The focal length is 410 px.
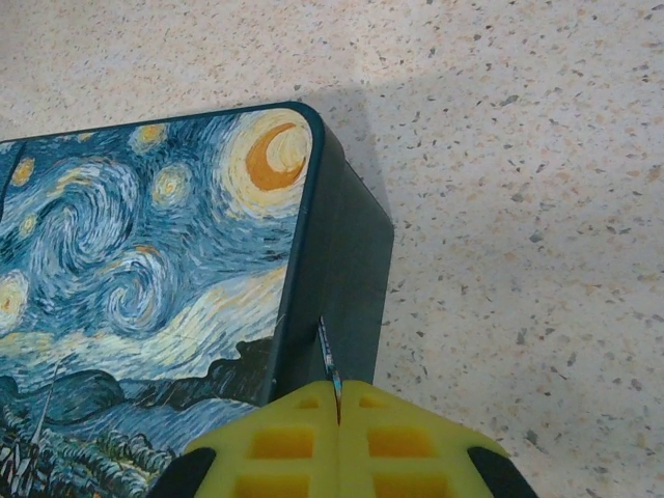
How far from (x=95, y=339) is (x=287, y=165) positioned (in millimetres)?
72

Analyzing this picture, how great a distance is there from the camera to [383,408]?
3.05 inches

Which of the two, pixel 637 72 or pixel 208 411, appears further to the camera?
pixel 637 72

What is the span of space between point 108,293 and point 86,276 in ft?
0.040

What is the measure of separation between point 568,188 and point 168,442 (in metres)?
0.151

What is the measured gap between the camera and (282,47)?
0.765 feet

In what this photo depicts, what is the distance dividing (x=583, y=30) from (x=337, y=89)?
10.9 centimetres

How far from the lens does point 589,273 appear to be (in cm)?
13.7

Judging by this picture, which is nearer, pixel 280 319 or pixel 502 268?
pixel 280 319

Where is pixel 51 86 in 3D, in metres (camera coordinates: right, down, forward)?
(-0.235, -0.139, 0.335)

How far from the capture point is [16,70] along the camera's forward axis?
372 millimetres

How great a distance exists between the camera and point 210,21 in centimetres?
27.0

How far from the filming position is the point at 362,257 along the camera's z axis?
13.1 cm

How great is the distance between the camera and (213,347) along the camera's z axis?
0.095m

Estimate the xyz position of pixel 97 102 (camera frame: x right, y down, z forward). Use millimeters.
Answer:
(-175, -112, 298)

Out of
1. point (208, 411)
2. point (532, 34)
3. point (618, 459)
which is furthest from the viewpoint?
point (532, 34)

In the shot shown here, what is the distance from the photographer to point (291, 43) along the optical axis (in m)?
0.231
